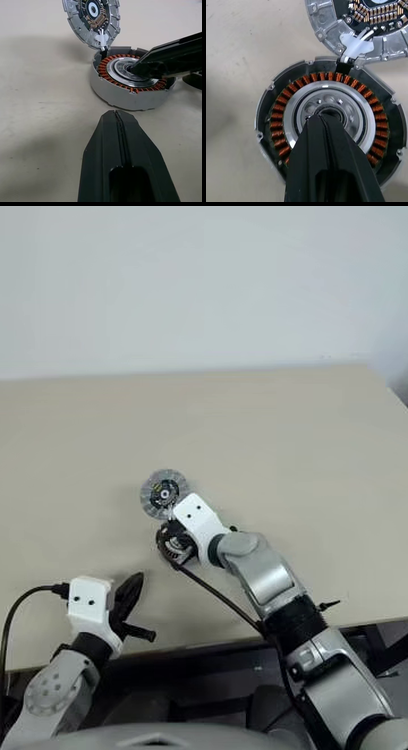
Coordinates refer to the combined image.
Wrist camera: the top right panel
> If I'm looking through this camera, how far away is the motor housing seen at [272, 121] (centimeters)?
10.6 cm
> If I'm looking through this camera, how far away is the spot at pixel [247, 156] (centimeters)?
12.0 cm
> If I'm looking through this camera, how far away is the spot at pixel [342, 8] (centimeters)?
10.6 cm
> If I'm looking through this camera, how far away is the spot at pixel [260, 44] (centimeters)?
16.2 cm
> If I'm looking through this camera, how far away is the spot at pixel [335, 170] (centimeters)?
5.7 cm
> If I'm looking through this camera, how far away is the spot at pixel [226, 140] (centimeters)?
12.4 cm
